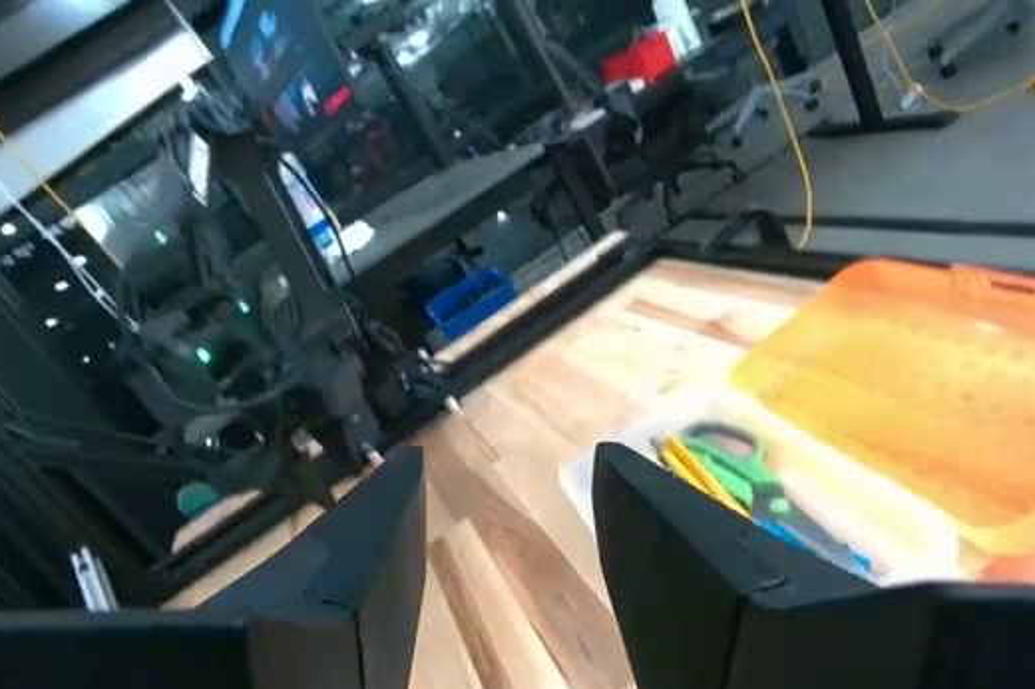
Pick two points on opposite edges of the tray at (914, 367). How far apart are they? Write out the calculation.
Physical span ≈ 13.0 cm
Opposite edges: (883, 473), (1014, 276)
Span in the image = √((1014 - 883)² + (473 - 276)²) = 237 px
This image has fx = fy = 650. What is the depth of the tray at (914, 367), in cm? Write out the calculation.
Depth = focal length · physical span / span in the image = 650 · 13.0 / 237 = 35.7 cm
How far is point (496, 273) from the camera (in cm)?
340.1
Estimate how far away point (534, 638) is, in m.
0.393
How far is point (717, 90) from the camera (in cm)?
349.5
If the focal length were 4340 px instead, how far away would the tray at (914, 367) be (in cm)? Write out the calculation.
Depth = focal length · physical span / span in the image = 4340 · 13.0 / 237 = 238.1 cm
